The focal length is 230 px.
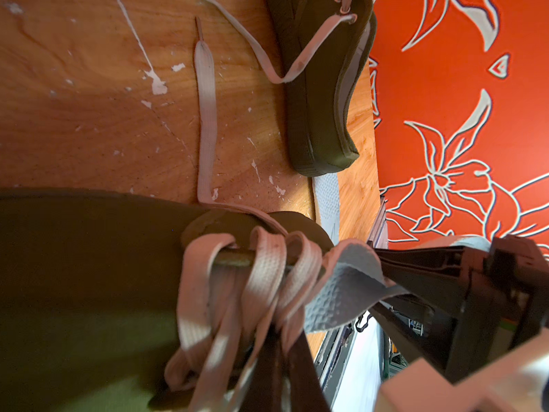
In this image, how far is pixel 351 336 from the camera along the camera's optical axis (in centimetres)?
46.3

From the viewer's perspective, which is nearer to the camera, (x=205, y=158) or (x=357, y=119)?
(x=205, y=158)

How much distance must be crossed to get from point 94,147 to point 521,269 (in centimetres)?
23.7

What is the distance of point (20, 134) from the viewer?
0.329ft

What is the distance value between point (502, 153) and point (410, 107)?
23.2 centimetres

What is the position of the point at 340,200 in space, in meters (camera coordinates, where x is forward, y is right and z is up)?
(0.399, 0.117, 0.009)

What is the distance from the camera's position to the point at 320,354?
349 millimetres

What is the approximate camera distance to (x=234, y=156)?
7.72 inches

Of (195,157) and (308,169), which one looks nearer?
(195,157)

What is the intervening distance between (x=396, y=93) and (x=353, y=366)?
62.2 cm

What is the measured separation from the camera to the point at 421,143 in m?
0.606

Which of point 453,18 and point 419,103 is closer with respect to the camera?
point 453,18

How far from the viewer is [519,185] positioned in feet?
1.725

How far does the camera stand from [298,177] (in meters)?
0.281

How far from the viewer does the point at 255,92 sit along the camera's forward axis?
214 mm

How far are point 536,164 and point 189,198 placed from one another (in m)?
0.740

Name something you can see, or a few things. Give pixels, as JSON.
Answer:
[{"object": "olive shoe", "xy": [58, 285]}]

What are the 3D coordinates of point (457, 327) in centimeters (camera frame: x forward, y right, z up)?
(14.0, 11.4, -7.1)
